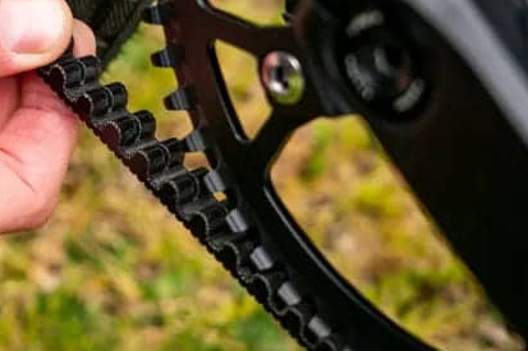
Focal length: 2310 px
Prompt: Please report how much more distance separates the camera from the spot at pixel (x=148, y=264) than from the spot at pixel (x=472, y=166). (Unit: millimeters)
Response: Roughly 379 mm farther from the camera.

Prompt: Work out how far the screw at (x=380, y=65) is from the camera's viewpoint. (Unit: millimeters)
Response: About 620 mm from the camera.

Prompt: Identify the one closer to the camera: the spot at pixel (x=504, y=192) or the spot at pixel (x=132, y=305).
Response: Pretty sure it's the spot at pixel (x=504, y=192).

